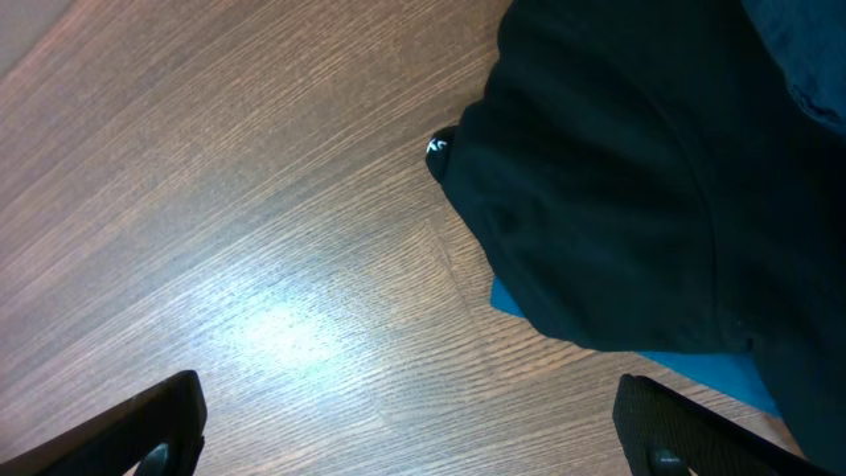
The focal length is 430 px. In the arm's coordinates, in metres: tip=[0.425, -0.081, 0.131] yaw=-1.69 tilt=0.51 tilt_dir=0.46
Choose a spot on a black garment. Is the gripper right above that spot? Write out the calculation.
Black garment: pixel (639, 169)
Where the gripper would land: (495, 302)
Error right in the picture ~ 0.065 m
Error up in the picture ~ 0.064 m
Picture right, in the arm's axes = (cos(yaw), sin(yaw)) = (cos(-1.69), sin(-1.69)) = (-0.119, -0.993)
Picture up, in the arm's axes = (-sin(yaw), cos(yaw)) = (0.993, -0.119)
Move = error right * picture right + error up * picture up = 0.065 * (-0.119, -0.993) + 0.064 * (0.993, -0.119) = (0.056, -0.072) m
Target = tip + move = (0.425, -0.081) + (0.056, -0.072) = (0.481, -0.153) m
Length of the move = sqrt(0.056**2 + (-0.072)**2) = 0.091 m
Lined up (within 0.02 m)? 0.091 >= 0.02, so no
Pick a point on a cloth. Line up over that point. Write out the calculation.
Cloth: pixel (721, 370)
Where the gripper would land: (495, 302)
Error right in the picture ~ 0.103 m
Error up in the picture ~ -0.027 m
Picture right, in the arm's axes = (cos(yaw), sin(yaw)) = (cos(-1.69), sin(-1.69)) = (-0.119, -0.993)
Picture up, in the arm's axes = (-sin(yaw), cos(yaw)) = (0.993, -0.119)
Move = error right * picture right + error up * picture up = 0.103 * (-0.119, -0.993) + (-0.027) * (0.993, -0.119) = (-0.039, -0.099) m
Target = tip + move = (0.425, -0.081) + (-0.039, -0.099) = (0.386, -0.180) m
Length of the move = sqrt((-0.039)**2 + (-0.099)**2) = 0.106 m
Lined up before the move (within 0.02 m)? 0.106 >= 0.02, so no
